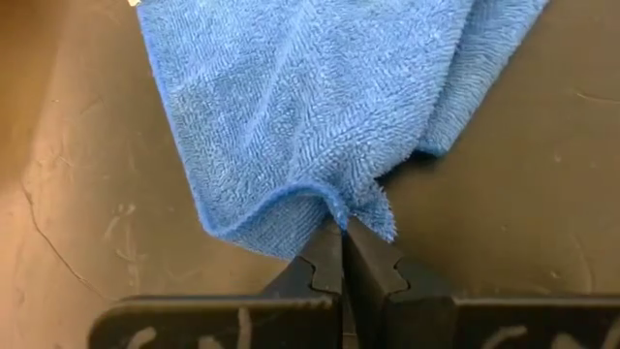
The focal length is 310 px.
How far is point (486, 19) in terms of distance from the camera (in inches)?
4.71

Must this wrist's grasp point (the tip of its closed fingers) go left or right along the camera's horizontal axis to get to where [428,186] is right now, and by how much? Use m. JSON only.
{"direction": "right", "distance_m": 0.032}

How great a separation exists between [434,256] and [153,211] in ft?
0.375

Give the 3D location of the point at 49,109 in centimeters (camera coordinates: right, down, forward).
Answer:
(-13.5, -3.5, 15.9)

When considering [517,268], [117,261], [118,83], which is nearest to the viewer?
[517,268]

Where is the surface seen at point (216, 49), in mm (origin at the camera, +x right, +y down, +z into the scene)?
(-43, -57, 140)

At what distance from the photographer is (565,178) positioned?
0.106 meters

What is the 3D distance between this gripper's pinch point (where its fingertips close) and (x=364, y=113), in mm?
43

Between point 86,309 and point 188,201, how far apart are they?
2.44 inches

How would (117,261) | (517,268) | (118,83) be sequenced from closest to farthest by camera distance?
(517,268) < (117,261) < (118,83)

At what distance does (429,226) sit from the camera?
0.111 meters

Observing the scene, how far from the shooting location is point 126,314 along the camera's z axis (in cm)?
3.5

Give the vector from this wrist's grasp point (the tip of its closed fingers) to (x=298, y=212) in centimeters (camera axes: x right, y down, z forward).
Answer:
(-1.5, -0.6, 0.9)

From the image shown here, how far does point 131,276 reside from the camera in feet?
0.424

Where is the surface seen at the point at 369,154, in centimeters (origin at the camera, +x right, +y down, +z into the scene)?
(2.0, -0.8, 11.1)

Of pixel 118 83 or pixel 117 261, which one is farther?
pixel 118 83

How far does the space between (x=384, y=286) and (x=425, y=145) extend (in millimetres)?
68

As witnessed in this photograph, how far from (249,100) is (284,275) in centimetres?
8.9

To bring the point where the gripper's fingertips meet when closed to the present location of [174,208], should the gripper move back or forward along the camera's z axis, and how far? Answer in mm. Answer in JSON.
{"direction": "forward", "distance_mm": 23}

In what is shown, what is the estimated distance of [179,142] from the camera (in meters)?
0.134

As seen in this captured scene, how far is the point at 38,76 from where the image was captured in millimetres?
166

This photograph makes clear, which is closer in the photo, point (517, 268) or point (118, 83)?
point (517, 268)

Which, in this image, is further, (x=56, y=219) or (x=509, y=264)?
(x=56, y=219)

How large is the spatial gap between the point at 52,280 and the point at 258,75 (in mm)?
127

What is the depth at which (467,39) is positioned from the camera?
0.119 meters

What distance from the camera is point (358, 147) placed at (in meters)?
0.111

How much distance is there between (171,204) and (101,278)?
1.71 inches
